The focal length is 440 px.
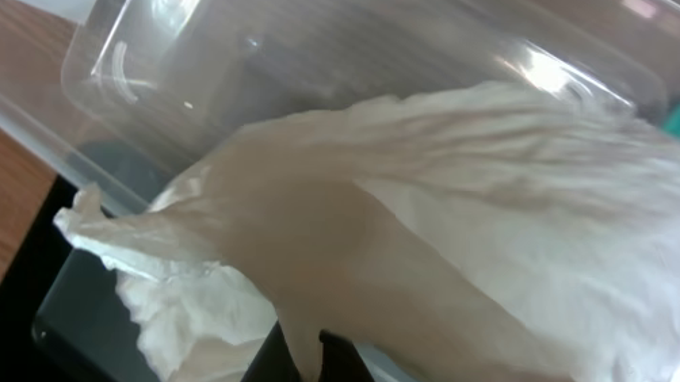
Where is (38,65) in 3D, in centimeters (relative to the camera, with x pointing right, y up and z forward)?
(-17.6, 7.3, 24.1)

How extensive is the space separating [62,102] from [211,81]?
0.095 metres

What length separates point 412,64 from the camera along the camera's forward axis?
0.255m

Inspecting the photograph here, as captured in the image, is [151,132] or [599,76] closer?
[599,76]

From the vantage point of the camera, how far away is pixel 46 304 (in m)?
0.307

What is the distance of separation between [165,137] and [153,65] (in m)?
0.047

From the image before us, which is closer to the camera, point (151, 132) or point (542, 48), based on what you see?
point (542, 48)

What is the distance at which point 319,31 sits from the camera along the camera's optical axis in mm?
261

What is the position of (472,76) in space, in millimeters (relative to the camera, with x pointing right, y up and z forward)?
(74, 65, 253)

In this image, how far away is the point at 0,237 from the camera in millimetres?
310

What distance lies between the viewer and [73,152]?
19.3 cm

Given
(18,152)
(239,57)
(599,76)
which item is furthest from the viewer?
(18,152)

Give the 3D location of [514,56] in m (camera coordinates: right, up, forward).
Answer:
(0.096, 0.075, 0.247)

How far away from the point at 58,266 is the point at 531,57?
1.090 ft

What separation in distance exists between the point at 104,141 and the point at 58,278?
0.109 m

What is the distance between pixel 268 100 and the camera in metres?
0.269

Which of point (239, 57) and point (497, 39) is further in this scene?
point (239, 57)

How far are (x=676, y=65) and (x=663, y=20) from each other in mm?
24

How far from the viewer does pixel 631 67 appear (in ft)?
0.786

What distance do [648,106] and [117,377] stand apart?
0.371 metres

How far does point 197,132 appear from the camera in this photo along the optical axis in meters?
0.275

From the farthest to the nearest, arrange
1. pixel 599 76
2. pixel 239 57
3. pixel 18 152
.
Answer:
pixel 18 152, pixel 239 57, pixel 599 76

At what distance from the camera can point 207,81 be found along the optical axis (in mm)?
272
